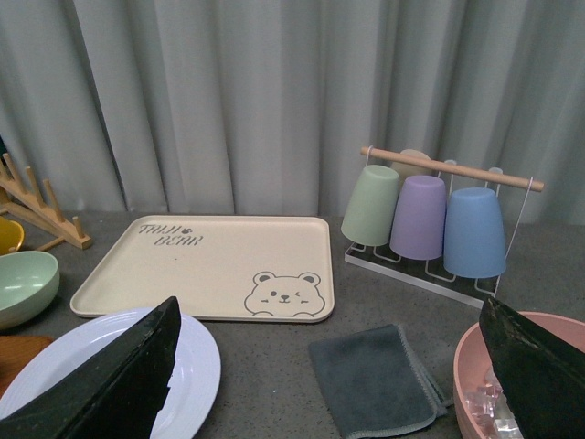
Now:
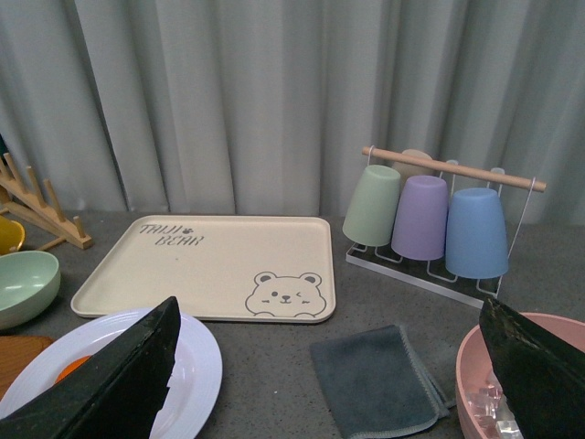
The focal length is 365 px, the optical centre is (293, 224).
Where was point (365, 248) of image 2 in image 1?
[363, 248]
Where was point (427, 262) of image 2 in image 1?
[425, 262]
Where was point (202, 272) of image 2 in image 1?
[201, 272]
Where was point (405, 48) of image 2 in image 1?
[403, 49]
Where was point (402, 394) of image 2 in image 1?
[400, 393]
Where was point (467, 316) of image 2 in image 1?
[465, 316]
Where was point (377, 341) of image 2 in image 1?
[375, 340]
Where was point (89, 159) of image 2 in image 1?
[88, 159]
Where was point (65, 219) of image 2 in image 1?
[64, 219]
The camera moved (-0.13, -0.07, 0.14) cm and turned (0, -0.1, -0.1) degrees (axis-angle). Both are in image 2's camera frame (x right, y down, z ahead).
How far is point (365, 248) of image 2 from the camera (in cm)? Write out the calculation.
Match in image 1: (363, 248)
Lens distortion: small
Without the rotation = (363, 248) rotated by (0, 0.1, 0.1) degrees = (364, 248)
Disparity in x = 364 - 365 = -1 px, too small to triangulate
Estimated depth ~ 62.4 cm
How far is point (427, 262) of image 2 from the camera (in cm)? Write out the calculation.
Match in image 1: (425, 262)
Lens distortion: small
Without the rotation = (425, 262) rotated by (0, 0.1, 0.1) degrees = (426, 262)
Disparity in x = 426 - 427 = -1 px, too small to triangulate
Estimated depth ~ 58.9 cm
